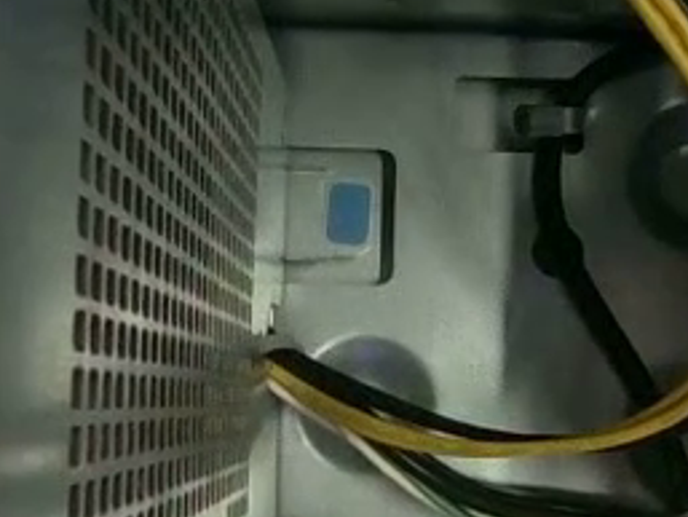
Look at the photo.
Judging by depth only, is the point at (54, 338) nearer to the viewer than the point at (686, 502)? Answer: yes
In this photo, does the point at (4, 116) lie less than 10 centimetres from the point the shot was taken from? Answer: yes
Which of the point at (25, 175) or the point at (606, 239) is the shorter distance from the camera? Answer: The point at (25, 175) is the nearer one.
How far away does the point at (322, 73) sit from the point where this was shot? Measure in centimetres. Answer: 22 centimetres from the camera.
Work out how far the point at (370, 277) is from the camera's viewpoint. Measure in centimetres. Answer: That's 21 centimetres.
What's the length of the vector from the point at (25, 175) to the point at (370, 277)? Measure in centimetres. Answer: I'd say 15 centimetres.
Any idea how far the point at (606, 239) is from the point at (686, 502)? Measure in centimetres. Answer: Around 5 centimetres, point to point.
